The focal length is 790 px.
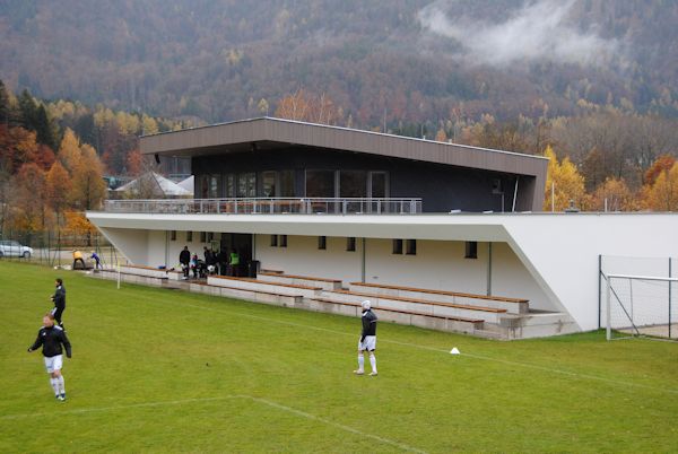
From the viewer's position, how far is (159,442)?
41.3 feet

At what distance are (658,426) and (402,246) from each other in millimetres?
18872

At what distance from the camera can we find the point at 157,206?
1657 inches

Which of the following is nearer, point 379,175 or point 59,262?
point 379,175

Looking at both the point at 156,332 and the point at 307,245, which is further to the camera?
the point at 307,245

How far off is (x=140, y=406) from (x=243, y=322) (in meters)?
11.9

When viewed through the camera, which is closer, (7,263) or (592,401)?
(592,401)

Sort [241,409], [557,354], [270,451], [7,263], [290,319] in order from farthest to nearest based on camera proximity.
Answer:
1. [7,263]
2. [290,319]
3. [557,354]
4. [241,409]
5. [270,451]

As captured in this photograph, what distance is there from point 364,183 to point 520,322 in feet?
45.2

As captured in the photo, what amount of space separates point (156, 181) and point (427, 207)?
152 feet

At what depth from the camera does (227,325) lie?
26.0m

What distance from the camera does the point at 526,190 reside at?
126 ft

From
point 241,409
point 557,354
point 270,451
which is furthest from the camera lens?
point 557,354

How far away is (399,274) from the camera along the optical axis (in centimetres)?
3180

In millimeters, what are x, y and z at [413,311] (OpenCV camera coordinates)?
(2564, 2916, 27297)

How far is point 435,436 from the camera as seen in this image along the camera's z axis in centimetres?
1281

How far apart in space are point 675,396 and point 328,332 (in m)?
11.4

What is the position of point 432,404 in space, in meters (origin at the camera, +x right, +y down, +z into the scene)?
(1.77, 3.37, 14.92)

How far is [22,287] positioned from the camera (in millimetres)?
37688

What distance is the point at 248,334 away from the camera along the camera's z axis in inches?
946

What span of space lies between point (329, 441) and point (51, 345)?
609 centimetres

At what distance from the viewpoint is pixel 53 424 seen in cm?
1361

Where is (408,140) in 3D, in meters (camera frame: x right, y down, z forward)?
(2.96, -3.68, 33.53)
